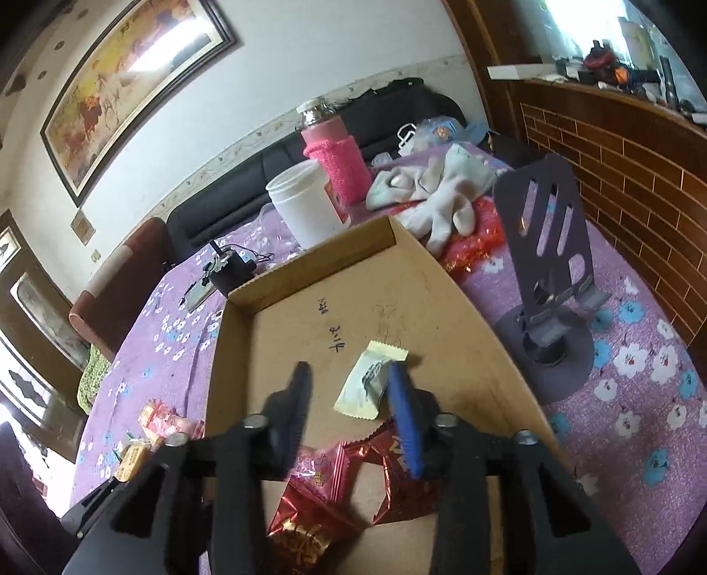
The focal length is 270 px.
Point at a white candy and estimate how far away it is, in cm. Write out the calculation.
Position in the image: (369, 385)
Opposite edges: (351, 417), (388, 344)
Size in the image = sqrt((388 - 351)^2 + (417 - 344)^2) = 82 px
Real size: about 5.6 cm
Distance from the camera = focal length * real size / size in the image = 270 * 5.6 / 82 = 18.4 cm
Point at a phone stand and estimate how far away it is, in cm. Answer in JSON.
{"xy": [548, 283], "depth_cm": 10.9}
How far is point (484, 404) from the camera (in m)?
0.145
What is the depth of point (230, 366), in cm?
24.0
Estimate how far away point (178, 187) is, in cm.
147.1
